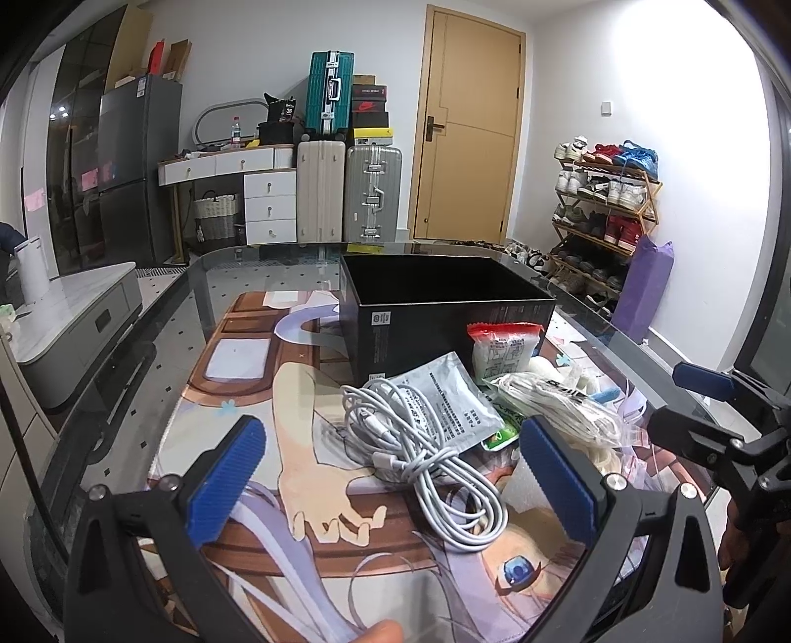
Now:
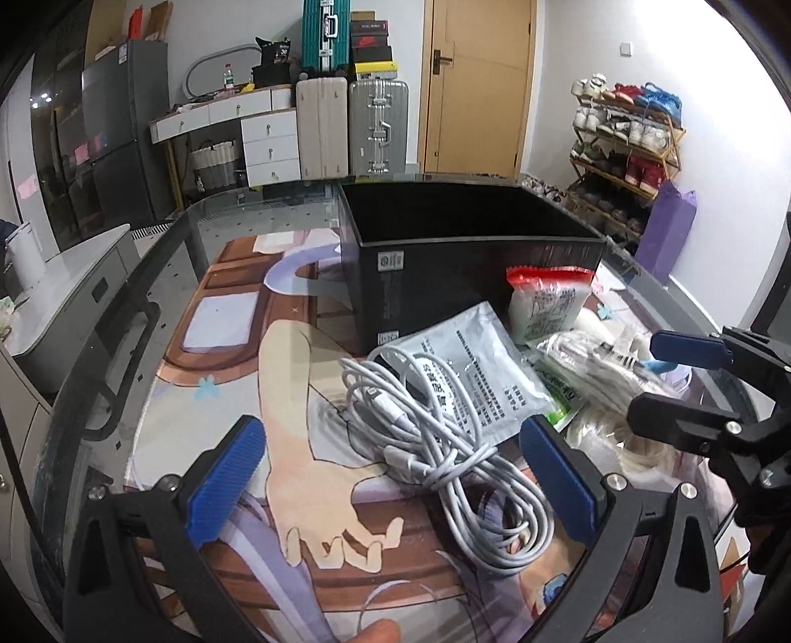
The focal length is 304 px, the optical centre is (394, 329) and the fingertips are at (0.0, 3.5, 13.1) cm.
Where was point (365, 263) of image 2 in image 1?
[362, 319]
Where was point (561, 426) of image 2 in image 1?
[511, 441]
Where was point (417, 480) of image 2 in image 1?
[397, 478]
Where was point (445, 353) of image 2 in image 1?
[420, 389]
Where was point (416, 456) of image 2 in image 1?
[397, 458]
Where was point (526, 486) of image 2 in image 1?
[483, 483]
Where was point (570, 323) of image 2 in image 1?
[524, 367]
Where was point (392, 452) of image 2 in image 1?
[378, 455]
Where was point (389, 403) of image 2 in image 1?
[376, 422]
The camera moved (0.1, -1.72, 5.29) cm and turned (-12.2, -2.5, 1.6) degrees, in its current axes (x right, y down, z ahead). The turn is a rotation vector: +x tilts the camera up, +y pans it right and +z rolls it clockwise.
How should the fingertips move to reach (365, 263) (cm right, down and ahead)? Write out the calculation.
In image 1: (362, 319)
Lens distortion: small
Without the rotation = (362, 319) rotated by (12.2, 2.5, -1.6) degrees = (373, 254)
Shift in y = 254 - 263 = -9 px, too small to triangulate
Depth by eye ≈ 14.3 cm
Right of the camera = (x - centre x) · depth / focal length = (365 - 394) · 14.3 / 304 = -1.4 cm
Down from the camera = (y - centre y) · depth / focal length = (263 - 329) · 14.3 / 304 = -3.1 cm
From the fingertips = (right, down, depth) - fingertips = (-1.4, -3.1, 14.3) - (0.0, 3.5, 13.1) = (-1.4, -6.6, 1.2) cm
If I closed now, would that point be between the fingertips? no
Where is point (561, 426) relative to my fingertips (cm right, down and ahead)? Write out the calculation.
In image 1: (511, 441)
Lens distortion: large, but it has little effect on this depth
Without the rotation = (511, 441) rotated by (12.2, 2.5, -1.6) degrees = (522, 370)
Shift in y = 370 - 426 = -56 px
Pixels from centre = 370 - 329 = 41 px
Depth = (focal length · move down - pixels from centre · move ahead) / shift = (304 · (-1.72) - 41 · 5.29) / (-56) = (-522.88 - 216.89) / (-56) = -739.77 / (-56) = 13.2 cm
Right of the camera ≈ 8.5 cm
Down from the camera ≈ 5.0 cm
From the fingertips = (right, down, depth) - fingertips = (8.5, 5.0, 13.2) - (0.0, 3.5, 13.1) = (8.5, 1.5, 0.1) cm
If I closed now, would that point be between the fingertips? no
